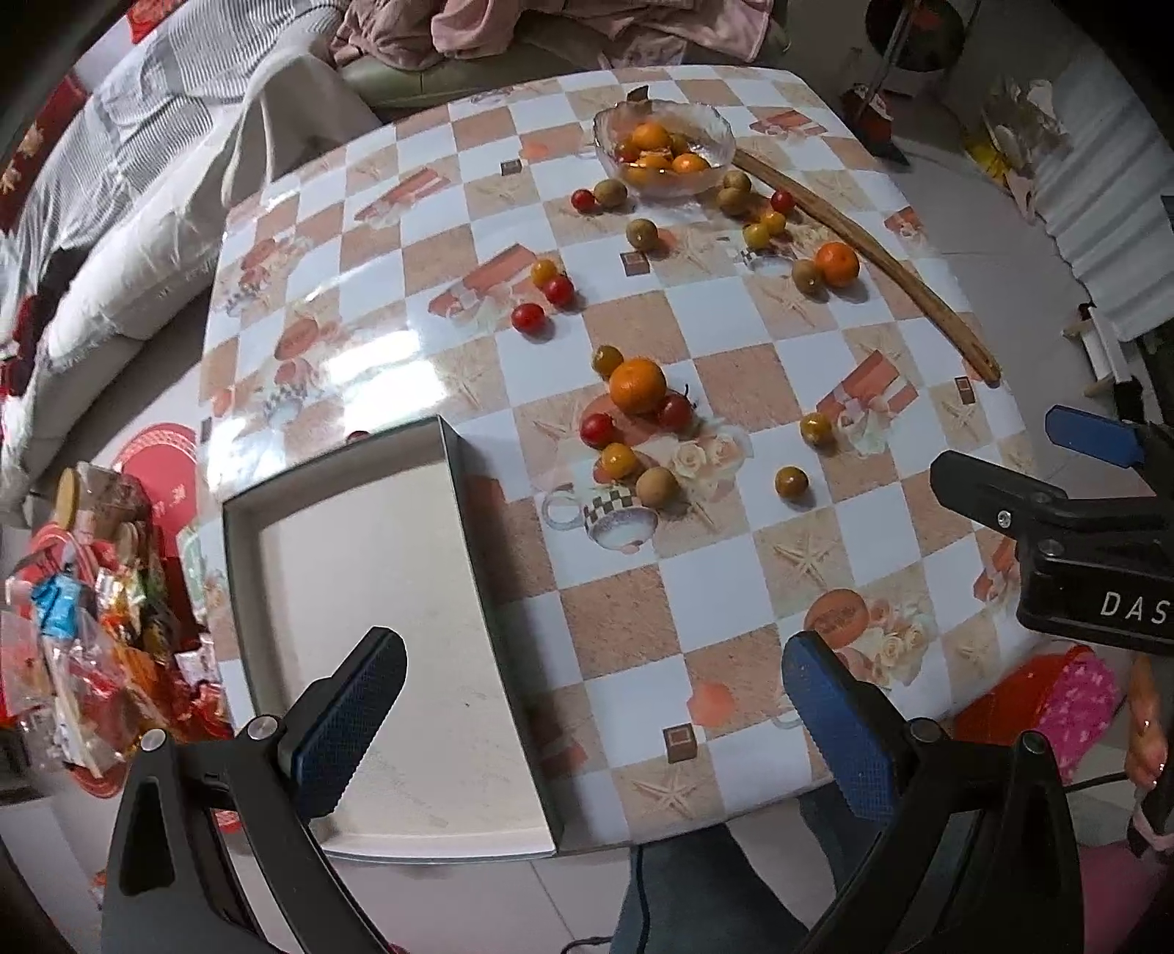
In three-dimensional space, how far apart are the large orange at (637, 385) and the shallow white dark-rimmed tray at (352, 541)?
The large orange at (637, 385) and the shallow white dark-rimmed tray at (352, 541) sit about 226 mm from each other.
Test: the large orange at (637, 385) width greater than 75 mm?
No.
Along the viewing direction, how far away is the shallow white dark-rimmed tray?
Measured from the camera, the shallow white dark-rimmed tray is 294 mm away.
